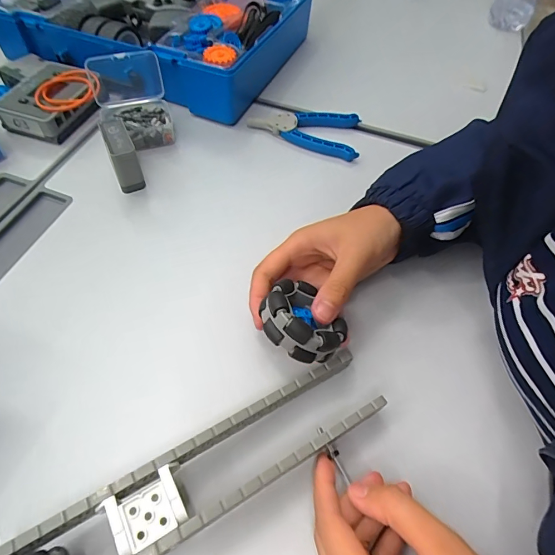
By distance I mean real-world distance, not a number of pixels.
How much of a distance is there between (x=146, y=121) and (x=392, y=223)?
0.287 metres

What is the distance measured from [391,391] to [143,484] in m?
0.181

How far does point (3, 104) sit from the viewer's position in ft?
1.327

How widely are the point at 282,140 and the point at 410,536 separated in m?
0.374

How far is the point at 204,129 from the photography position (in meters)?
0.449

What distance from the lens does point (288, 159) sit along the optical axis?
0.440 metres

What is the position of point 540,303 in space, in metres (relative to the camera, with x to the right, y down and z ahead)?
(0.147, 0.014, 0.229)

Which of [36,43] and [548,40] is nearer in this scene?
[548,40]

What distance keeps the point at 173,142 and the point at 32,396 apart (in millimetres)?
285

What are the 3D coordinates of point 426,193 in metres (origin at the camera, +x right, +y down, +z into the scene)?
(0.119, -0.068, 0.318)

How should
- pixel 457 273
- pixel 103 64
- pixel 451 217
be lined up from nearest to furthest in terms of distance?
pixel 451 217 < pixel 457 273 < pixel 103 64

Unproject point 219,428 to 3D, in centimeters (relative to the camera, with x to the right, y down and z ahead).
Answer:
(-3.7, 9.5, 25.7)

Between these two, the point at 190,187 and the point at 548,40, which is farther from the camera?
the point at 190,187

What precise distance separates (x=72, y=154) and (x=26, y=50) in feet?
0.653

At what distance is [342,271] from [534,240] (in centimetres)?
11.7

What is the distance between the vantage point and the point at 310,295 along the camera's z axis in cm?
29.5

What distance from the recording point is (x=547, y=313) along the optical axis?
8.85 inches

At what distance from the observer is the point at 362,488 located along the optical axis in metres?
0.248

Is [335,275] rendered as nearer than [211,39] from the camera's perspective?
Yes

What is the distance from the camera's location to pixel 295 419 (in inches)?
11.60

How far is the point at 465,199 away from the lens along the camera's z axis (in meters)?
0.304

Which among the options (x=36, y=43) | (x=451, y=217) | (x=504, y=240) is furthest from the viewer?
(x=36, y=43)

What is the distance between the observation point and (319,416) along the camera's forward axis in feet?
0.976
